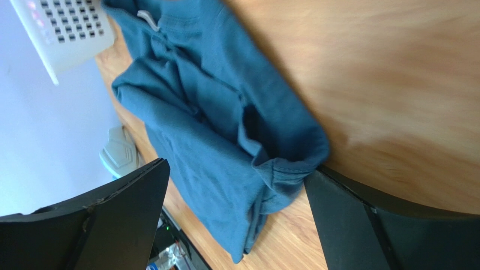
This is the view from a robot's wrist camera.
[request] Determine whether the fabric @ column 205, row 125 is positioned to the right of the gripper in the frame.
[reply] no
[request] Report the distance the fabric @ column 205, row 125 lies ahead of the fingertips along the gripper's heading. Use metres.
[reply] 0.05
